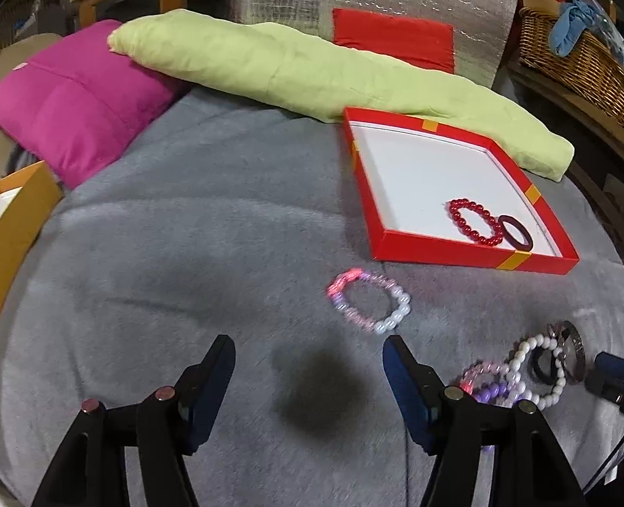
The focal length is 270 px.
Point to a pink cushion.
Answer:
[72, 103]

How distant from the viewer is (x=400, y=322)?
171mm

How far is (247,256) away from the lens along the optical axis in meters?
0.194

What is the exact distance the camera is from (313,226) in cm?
22.2

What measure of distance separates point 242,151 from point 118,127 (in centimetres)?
19.9

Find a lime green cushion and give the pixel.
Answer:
(307,72)

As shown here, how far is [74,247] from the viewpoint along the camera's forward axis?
0.186 m

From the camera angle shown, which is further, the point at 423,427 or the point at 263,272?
the point at 263,272

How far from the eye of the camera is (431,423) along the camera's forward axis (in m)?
0.064

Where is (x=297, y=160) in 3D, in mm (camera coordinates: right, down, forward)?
(-16, -102, 286)

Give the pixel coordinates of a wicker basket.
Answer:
(573, 68)

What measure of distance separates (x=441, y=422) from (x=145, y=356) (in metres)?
0.161

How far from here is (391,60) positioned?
496mm

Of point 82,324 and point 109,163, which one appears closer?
point 82,324

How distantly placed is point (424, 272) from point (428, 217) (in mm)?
64

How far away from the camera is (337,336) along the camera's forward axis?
0.161 metres

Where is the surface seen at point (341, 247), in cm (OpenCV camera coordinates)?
(2.3, -0.4, 21.0)

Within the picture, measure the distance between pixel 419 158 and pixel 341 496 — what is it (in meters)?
0.349

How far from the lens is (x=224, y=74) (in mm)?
305
